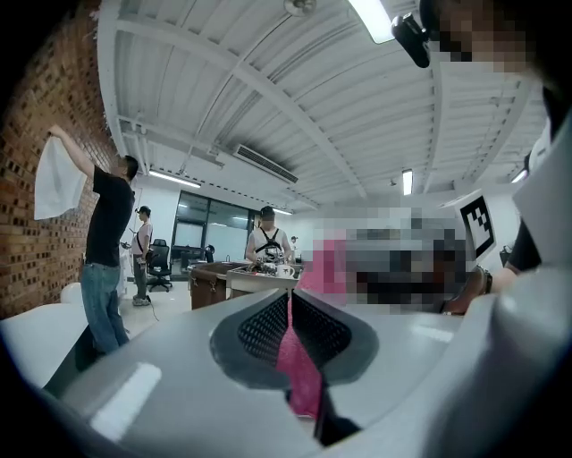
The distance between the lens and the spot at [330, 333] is 7 cm.
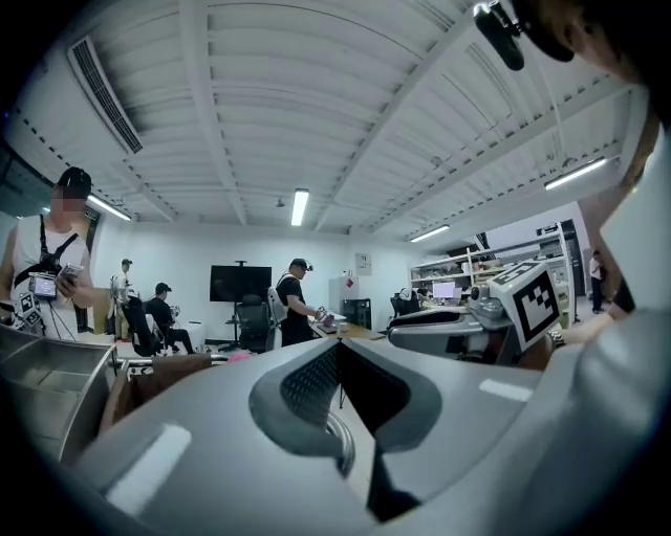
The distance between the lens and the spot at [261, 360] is 7 cm.
